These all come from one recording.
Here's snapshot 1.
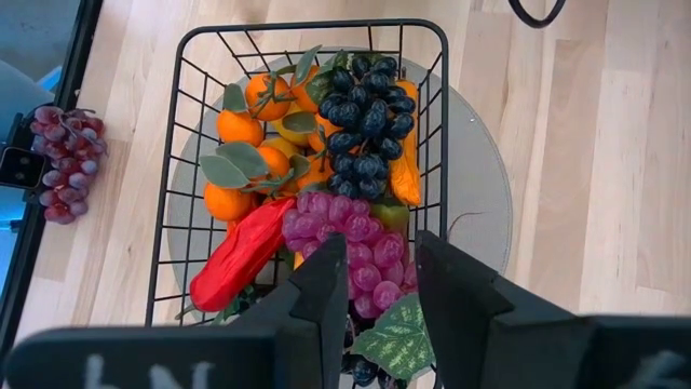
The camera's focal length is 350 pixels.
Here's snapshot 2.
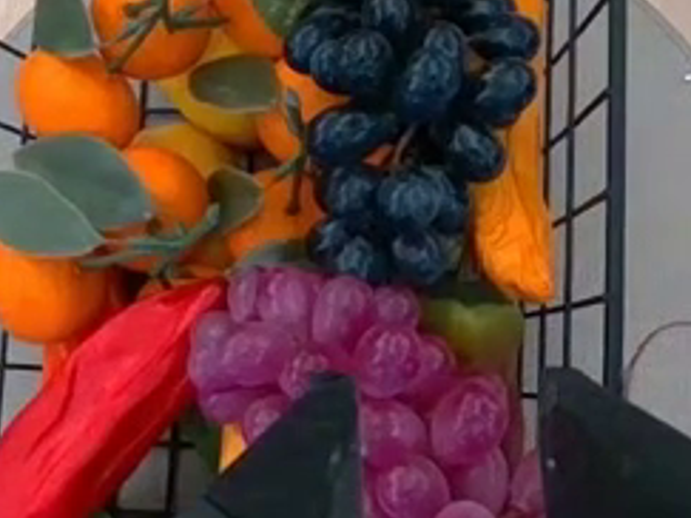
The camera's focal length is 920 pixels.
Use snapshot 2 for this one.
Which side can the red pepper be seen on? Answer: left
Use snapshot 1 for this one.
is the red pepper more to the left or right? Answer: left
